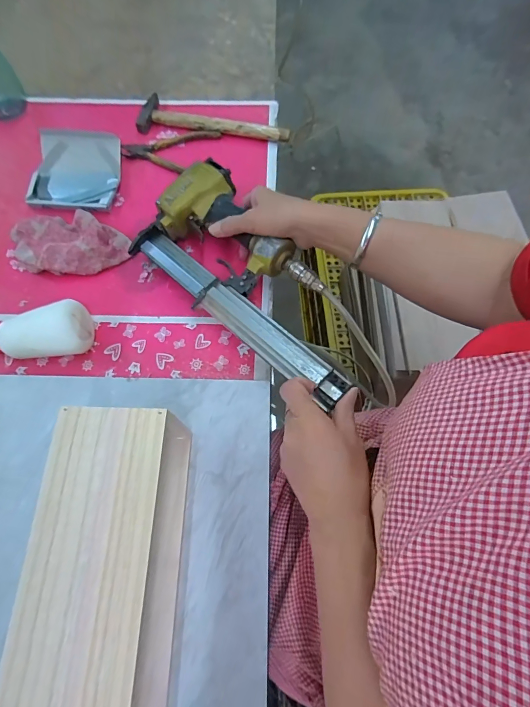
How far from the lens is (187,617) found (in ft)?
1.100

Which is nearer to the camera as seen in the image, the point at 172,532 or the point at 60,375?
the point at 172,532

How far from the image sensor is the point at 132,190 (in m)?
0.545

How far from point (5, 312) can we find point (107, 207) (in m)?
0.206

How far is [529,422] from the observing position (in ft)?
0.575

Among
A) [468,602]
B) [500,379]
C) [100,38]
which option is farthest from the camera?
[100,38]

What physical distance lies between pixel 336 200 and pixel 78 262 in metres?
0.788

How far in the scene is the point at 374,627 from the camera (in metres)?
0.202

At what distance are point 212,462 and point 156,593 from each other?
131 mm

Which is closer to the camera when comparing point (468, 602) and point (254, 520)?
point (468, 602)

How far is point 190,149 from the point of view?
581 millimetres

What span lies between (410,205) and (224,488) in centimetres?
62.1

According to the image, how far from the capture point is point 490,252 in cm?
33.7

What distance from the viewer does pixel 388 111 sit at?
156.5cm

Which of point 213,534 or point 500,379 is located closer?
point 500,379

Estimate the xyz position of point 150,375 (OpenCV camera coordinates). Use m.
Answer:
(-0.142, 0.028, 0.431)

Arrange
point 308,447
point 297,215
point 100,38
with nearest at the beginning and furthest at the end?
point 308,447 < point 297,215 < point 100,38

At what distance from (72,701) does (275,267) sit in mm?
411

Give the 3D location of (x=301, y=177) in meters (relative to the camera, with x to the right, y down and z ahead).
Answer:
(0.145, -0.705, 1.423)

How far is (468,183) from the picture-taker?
1.512 metres

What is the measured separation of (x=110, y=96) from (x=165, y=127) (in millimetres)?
137

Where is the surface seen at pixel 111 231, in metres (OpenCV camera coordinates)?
(-0.223, -0.176, 0.505)

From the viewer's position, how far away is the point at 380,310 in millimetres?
639
